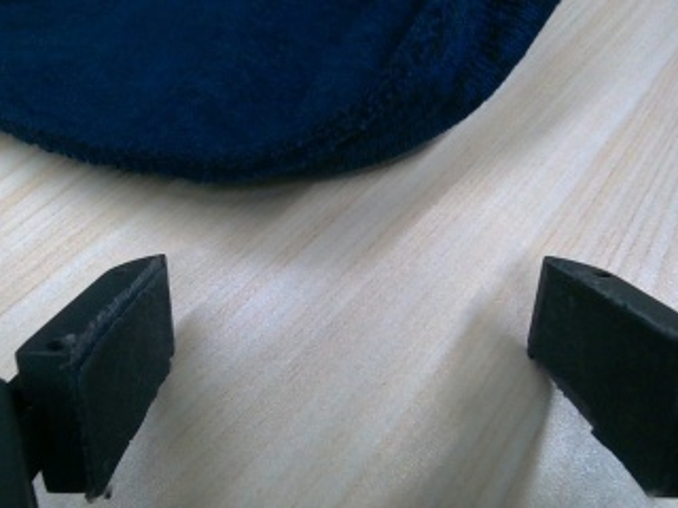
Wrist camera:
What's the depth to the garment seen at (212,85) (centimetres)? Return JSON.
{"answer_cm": 12}

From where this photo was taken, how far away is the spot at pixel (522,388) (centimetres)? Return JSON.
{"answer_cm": 10}

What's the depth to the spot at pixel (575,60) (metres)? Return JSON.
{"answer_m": 0.15}

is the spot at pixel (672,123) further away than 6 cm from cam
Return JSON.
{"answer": true}

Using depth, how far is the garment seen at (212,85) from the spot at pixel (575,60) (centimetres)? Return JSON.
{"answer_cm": 12}

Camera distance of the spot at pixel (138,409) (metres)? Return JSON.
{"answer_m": 0.07}

